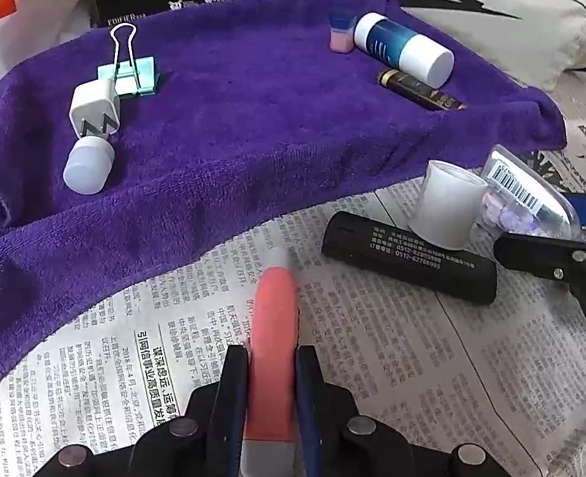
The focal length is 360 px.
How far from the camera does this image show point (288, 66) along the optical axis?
0.240 meters

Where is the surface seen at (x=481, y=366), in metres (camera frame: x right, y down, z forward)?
(0.077, 0.050, 0.124)

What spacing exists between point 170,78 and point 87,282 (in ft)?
0.535

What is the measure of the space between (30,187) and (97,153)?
4.3cm

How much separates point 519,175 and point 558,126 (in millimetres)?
124

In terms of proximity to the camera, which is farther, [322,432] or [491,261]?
[491,261]

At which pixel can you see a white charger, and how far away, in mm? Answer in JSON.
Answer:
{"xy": [94, 108], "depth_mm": 170}

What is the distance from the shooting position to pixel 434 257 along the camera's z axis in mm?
142

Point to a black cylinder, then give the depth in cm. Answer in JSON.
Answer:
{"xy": [410, 258], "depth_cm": 14.1}

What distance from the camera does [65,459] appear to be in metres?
0.055

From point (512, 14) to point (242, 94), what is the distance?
277 millimetres

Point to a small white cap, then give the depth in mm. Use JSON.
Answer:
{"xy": [88, 164], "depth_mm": 147}

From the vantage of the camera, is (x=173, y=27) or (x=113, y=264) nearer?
(x=113, y=264)

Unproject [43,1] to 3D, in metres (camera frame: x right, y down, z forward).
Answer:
(-0.205, -0.210, 0.202)

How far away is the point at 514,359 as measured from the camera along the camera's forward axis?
0.126 m

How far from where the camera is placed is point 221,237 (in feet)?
0.482

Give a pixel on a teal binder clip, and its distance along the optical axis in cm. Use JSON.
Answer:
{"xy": [131, 76], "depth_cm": 20.5}

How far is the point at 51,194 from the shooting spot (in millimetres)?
157

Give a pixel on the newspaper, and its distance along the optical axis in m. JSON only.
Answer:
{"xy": [392, 388], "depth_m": 0.119}

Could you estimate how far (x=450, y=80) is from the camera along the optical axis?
0.250 m

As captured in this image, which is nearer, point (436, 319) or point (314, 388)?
point (314, 388)

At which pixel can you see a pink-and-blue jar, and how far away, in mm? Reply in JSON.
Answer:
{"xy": [341, 33], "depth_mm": 243}

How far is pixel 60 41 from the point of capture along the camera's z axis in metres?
0.250
